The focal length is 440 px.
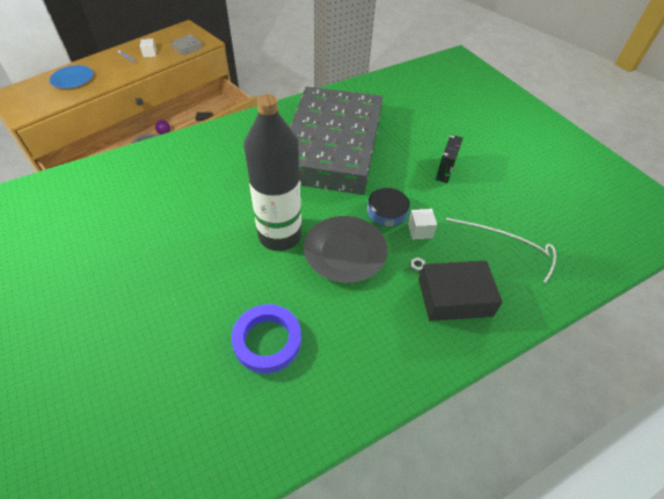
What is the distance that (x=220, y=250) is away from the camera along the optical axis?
867mm

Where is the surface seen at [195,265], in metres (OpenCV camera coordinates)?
(-0.261, 0.030, 0.843)

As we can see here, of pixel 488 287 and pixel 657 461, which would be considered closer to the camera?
pixel 657 461

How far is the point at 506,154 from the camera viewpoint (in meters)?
1.064

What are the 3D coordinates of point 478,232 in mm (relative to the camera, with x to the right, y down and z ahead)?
(297, -34, 914)

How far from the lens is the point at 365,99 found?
1.087 meters

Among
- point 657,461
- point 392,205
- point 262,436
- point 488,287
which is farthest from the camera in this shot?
point 392,205

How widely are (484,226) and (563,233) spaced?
0.524 feet

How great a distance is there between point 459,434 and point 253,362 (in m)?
0.980

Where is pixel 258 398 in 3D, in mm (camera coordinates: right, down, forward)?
(-114, 232, 695)

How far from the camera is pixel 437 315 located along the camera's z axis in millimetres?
771

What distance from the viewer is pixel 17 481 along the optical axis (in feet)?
2.013

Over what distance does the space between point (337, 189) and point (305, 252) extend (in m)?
0.193

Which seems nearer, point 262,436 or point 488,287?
point 262,436

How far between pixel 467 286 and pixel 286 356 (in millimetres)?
330

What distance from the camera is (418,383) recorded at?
28.30 inches

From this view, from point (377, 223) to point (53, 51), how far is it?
1462 mm

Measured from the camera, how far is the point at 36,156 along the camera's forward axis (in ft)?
4.693

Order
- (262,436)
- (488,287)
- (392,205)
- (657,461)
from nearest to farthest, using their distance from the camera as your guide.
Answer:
(657,461)
(262,436)
(488,287)
(392,205)

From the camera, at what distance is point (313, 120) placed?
1.031m

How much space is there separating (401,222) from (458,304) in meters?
0.231

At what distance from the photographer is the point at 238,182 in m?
0.981

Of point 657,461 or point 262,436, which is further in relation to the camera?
point 262,436
